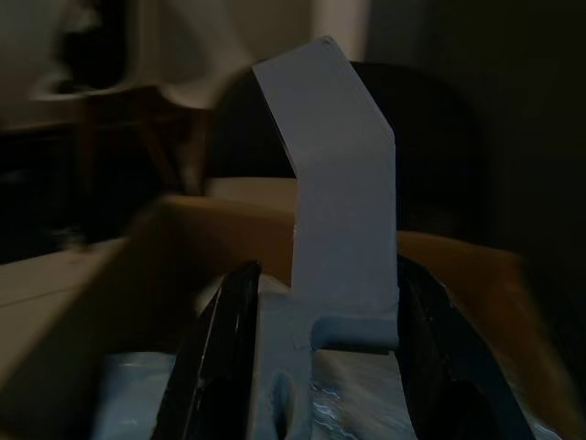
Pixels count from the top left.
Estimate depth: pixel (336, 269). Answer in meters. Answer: 0.079 m
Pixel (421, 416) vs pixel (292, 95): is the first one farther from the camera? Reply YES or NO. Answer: NO
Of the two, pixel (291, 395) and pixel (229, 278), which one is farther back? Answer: Pixel (229, 278)
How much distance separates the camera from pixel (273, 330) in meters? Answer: 0.073 m
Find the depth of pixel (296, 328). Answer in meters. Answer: 0.073 m
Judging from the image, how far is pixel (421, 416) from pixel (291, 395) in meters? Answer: 0.029 m
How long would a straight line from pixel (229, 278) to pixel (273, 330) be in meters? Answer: 0.021 m
